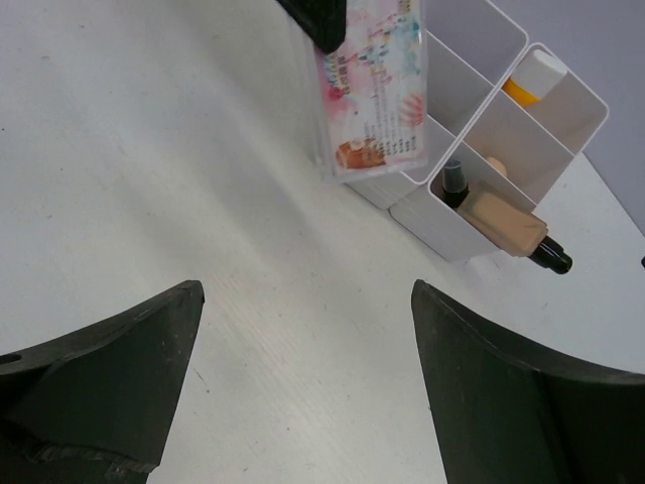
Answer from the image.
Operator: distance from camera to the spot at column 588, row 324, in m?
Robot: 0.453
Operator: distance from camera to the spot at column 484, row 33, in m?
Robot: 0.348
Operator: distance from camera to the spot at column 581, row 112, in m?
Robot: 0.359
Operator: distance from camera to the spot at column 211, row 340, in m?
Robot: 0.321
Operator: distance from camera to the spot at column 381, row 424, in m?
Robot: 0.348
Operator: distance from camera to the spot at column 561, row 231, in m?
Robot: 0.477
